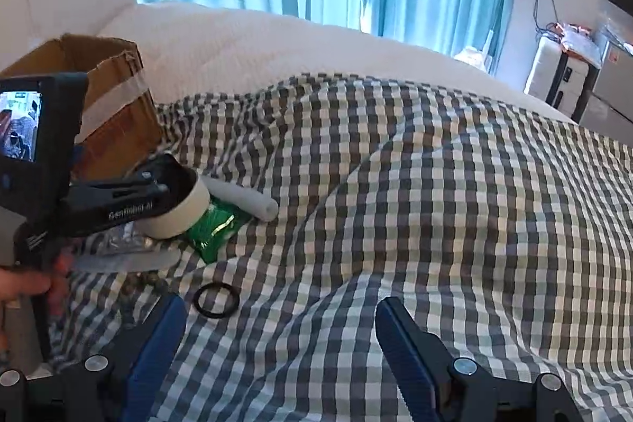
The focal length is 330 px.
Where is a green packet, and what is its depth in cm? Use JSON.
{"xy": [214, 229], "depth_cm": 31.3}
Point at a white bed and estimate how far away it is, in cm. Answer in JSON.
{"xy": [256, 38], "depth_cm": 49.3}
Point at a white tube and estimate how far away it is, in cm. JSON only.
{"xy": [242, 200], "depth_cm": 31.3}
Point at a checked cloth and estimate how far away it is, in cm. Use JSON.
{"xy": [441, 202], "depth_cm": 23.5}
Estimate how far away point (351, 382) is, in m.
0.169
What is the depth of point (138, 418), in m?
0.066
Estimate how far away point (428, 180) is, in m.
0.246
